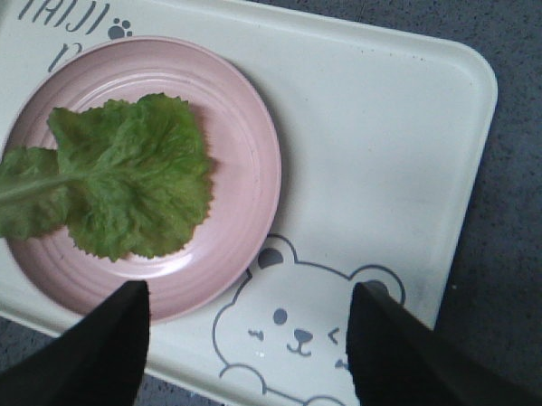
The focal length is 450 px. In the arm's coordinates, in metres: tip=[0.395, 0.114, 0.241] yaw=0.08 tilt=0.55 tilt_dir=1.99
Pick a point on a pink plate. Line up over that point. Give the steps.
Pink plate: at (128, 68)
Going straight down, the gripper lands at: (300, 288)
Gap right in the picture ≈ -0.123 m
Gap up in the picture ≈ 0.152 m
Picture right, in the arm's axes = (cos(yaw), sin(yaw)) = (cos(0.08), sin(0.08)) = (0.997, 0.080)
Picture up, in the arm's axes = (-sin(yaw), cos(yaw)) = (-0.080, 0.997)
Move = gap right · picture right + gap up · picture up = -0.123 · (0.997, 0.080) + 0.152 · (-0.080, 0.997) = (-0.135, 0.142) m
Target = tip + move = (0.395, 0.114) + (-0.135, 0.142) = (0.260, 0.256) m
Length of the move = √((-0.135)² + 0.142²) = 0.196 m
Already lined up (within 0.02 m)? 0.196 ≥ 0.02, so no
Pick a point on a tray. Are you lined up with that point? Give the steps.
Tray: at (382, 112)
Going straight down, the gripper lands at: (300, 288)
Gap right in the picture ≈ 0.051 m
Gap up in the picture ≈ 0.114 m
Picture right, in the arm's axes = (cos(yaw), sin(yaw)) = (cos(0.08), sin(0.08)) = (0.997, 0.080)
Picture up, in the arm's axes = (-sin(yaw), cos(yaw)) = (-0.080, 0.997)
Move = gap right · picture right + gap up · picture up = 0.051 · (0.997, 0.080) + 0.114 · (-0.080, 0.997) = (0.042, 0.118) m
Target = tip + move = (0.395, 0.114) + (0.042, 0.118) = (0.437, 0.232) m
Length of the move = √(0.042² + 0.118²) = 0.125 m
Lined up (within 0.02 m)? 0.125 ≥ 0.02, so no
